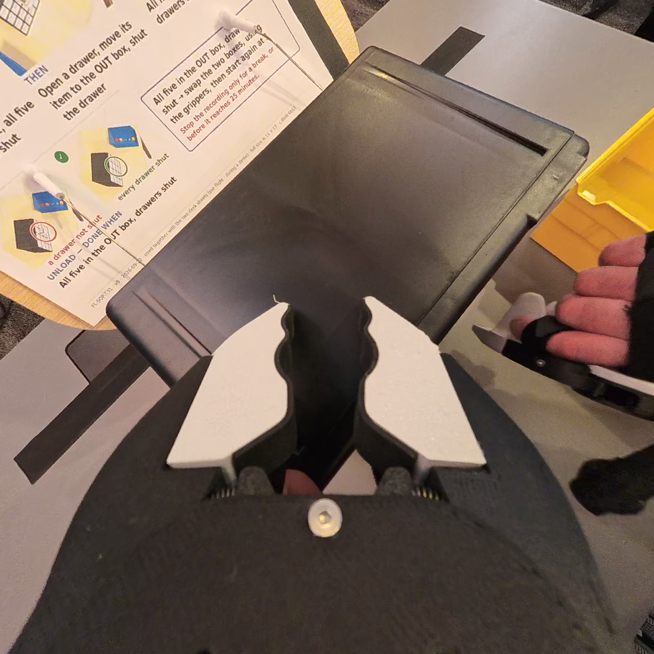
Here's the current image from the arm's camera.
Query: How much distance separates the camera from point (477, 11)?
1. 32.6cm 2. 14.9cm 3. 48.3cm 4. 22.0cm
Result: 3
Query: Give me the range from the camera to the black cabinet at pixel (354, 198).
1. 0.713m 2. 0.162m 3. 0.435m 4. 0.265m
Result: 2
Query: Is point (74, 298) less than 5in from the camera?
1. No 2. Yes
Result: 1
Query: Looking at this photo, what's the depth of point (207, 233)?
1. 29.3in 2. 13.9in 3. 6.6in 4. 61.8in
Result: 3
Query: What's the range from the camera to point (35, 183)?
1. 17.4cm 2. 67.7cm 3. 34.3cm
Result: 1
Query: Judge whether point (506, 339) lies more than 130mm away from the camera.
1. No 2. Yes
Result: 2
